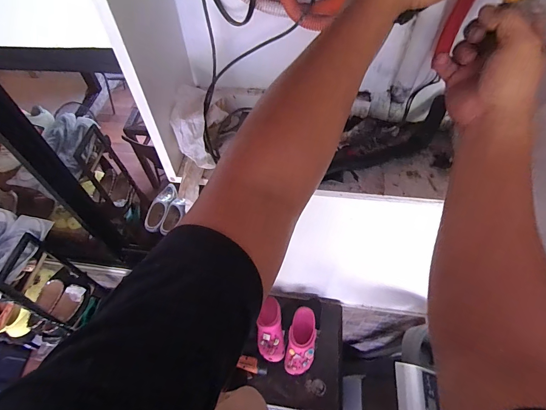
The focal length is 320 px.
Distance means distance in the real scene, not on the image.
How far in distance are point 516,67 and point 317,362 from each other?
4.178 feet

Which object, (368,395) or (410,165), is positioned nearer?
(410,165)

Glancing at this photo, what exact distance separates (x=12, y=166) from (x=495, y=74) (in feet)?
4.970

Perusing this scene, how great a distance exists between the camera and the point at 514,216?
315mm

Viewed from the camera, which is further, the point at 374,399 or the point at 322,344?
the point at 374,399

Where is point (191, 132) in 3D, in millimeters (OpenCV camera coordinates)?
(-134, -117, 510)

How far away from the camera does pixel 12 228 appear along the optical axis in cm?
106.4

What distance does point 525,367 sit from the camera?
282mm

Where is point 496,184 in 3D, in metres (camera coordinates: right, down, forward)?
(0.213, -0.019, 0.327)

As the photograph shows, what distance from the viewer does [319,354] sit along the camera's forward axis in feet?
4.395

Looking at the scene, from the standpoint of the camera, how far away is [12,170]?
3.874 feet

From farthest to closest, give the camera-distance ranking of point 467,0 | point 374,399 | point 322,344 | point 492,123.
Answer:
1. point 374,399
2. point 322,344
3. point 467,0
4. point 492,123

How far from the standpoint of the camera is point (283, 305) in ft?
4.795

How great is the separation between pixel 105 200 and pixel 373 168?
1430mm

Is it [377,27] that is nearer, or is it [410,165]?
[377,27]

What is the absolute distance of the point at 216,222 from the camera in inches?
10.00

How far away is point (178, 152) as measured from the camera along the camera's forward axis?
54.8 cm

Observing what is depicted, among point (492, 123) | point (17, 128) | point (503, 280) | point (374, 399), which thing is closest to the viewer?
point (503, 280)

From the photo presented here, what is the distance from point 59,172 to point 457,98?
1.255 meters

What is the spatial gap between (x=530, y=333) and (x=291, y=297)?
123.9 cm

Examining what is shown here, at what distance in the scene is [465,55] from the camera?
374 mm

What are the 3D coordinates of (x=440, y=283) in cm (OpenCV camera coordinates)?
(17.1, 8.1, 34.6)

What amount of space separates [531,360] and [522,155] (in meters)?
0.184
